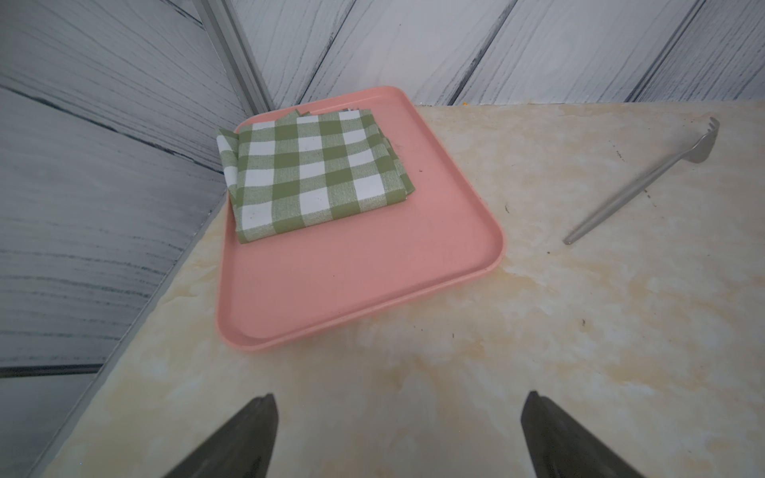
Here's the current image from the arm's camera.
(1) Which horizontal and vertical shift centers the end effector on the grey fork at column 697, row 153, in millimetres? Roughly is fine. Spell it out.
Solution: Right by two hundred ninety millimetres; up by fifty-one millimetres
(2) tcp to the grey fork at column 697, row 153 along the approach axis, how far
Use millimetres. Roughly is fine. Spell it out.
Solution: Two hundred millimetres
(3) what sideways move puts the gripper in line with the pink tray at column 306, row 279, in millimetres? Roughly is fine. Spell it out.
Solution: Left by sixty-three millimetres
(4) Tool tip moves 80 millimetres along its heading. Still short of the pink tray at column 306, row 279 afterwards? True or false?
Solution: True
